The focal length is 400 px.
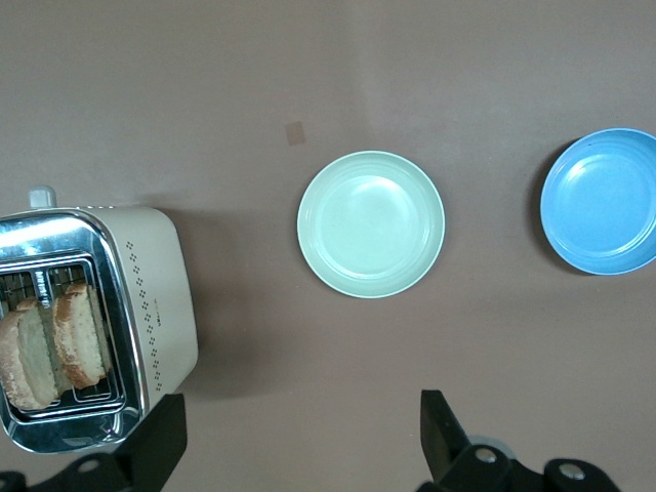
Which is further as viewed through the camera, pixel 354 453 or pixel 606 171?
pixel 354 453

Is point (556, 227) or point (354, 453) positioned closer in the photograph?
point (556, 227)

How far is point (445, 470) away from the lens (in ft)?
0.372

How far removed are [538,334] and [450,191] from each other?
0.251m

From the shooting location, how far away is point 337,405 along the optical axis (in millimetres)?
595

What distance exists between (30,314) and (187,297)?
0.614ft

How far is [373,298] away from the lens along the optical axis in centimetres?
57.6

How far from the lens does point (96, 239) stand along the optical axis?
0.380 m

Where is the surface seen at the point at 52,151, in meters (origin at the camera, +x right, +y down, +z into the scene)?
(-0.389, -0.139, 0.550)

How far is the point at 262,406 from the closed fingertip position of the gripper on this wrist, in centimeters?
47.3

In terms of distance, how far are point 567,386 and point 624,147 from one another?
354mm

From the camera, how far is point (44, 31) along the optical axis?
20.98 inches

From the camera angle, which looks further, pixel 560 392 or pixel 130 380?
pixel 560 392

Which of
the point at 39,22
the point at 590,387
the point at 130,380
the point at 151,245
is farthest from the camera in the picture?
the point at 590,387

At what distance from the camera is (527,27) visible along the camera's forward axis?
53.3cm

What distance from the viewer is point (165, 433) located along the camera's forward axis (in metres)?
0.131

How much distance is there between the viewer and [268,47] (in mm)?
536

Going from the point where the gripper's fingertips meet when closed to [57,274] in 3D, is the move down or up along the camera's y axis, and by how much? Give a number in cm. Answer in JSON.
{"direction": "up", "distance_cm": 3.8}

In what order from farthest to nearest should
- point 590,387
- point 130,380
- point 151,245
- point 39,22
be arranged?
point 590,387
point 39,22
point 151,245
point 130,380

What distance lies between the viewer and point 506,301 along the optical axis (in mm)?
577

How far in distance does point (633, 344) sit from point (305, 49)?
25.10 inches

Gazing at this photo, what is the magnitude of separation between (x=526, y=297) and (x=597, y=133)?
0.240 meters

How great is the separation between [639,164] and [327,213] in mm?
433

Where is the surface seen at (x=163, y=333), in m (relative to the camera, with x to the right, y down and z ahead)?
(-0.193, 0.096, 0.456)

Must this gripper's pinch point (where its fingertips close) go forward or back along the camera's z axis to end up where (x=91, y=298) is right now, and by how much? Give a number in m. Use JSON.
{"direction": "forward", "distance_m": 0.225}

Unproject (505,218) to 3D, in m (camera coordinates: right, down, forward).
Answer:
(0.248, -0.045, 0.562)

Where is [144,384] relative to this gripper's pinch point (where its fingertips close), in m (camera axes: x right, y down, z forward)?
(-0.183, 0.077, 0.244)
